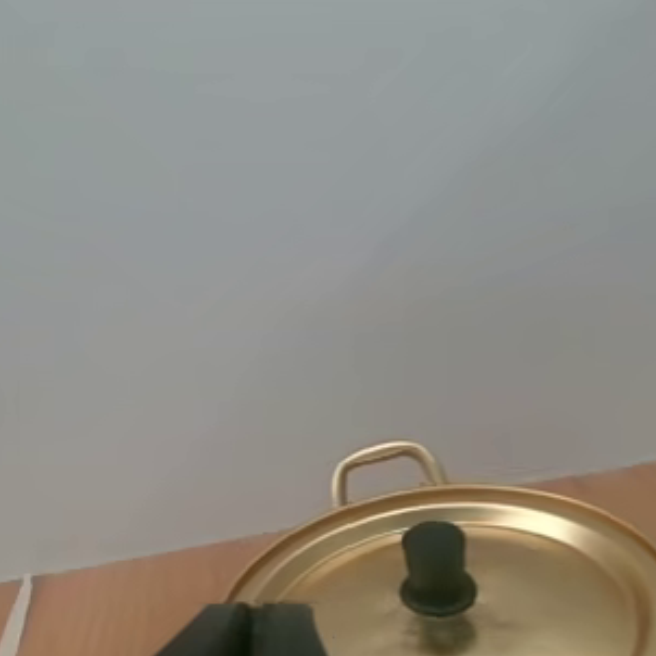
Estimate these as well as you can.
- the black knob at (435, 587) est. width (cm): 2.0
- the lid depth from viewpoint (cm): 28.7
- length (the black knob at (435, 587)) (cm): 3.3
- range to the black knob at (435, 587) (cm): 29.5
